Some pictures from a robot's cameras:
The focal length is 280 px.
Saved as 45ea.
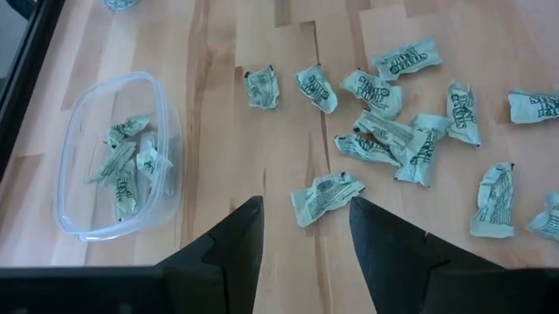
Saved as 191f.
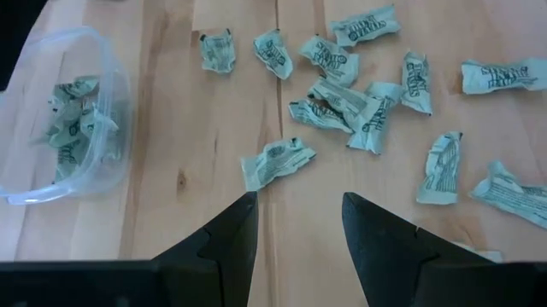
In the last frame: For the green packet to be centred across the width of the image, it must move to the left.
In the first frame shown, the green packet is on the right.
